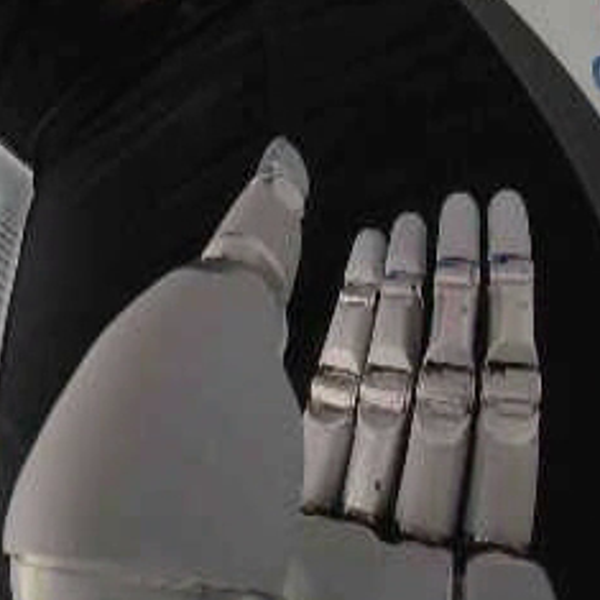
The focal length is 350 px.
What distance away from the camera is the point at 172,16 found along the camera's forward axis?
126.0cm

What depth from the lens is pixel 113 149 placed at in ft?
4.170

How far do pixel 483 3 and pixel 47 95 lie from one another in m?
1.855

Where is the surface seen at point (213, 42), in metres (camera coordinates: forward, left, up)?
(1.194, 0.324, 0.812)

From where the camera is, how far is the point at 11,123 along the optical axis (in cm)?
133.5

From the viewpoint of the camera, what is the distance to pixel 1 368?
1264mm

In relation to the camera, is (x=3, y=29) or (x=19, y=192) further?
(x=19, y=192)

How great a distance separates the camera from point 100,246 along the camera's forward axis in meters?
1.142

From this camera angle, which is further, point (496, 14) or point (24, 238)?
point (24, 238)

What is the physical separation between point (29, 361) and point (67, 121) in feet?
3.319

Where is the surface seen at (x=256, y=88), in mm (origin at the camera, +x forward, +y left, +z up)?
(1028, 131, 543)

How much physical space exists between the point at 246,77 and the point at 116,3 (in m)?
0.701

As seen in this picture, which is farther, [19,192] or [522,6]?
[19,192]

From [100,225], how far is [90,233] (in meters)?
0.065

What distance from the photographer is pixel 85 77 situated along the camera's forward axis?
133.9 centimetres

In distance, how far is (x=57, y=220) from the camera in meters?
1.325

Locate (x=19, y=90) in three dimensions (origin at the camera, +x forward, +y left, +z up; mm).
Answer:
(1218, 1333, 834)

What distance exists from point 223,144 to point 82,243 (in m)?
0.674

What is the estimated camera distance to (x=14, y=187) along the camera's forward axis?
1408mm

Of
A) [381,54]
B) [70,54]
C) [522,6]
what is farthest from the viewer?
[70,54]

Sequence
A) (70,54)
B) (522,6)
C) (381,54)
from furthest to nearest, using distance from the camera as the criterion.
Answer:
(70,54)
(381,54)
(522,6)

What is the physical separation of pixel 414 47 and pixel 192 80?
0.796 meters

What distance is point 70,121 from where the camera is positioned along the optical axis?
4.829 feet
